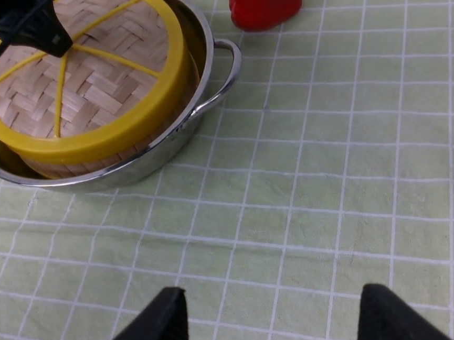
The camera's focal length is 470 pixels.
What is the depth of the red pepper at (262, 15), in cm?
58.4
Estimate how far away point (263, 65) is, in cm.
56.4
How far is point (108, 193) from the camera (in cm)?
51.9
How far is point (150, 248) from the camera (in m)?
0.477
